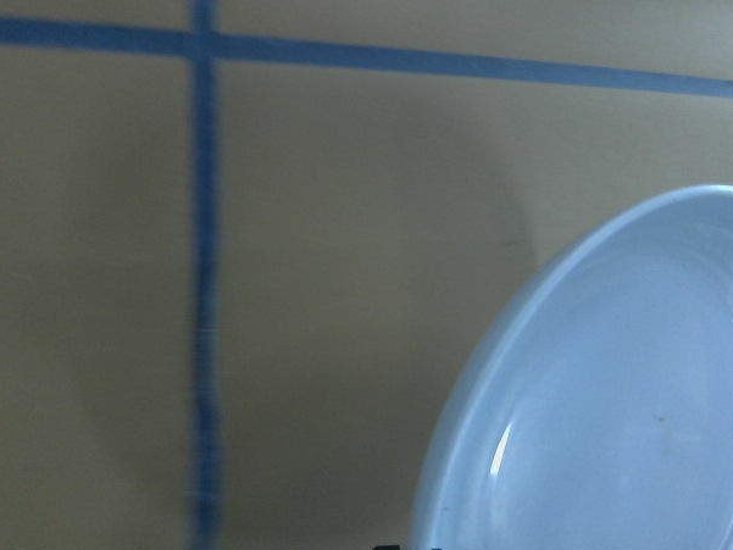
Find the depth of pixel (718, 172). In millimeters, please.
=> 330 millimeters
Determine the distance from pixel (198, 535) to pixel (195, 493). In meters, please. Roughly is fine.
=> 0.02 meters
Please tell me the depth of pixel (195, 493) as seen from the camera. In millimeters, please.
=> 229 millimeters
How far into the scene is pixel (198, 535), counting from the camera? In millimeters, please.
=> 231 millimeters
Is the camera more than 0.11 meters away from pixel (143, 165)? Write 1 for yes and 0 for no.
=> 1
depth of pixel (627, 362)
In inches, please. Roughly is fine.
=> 8 inches
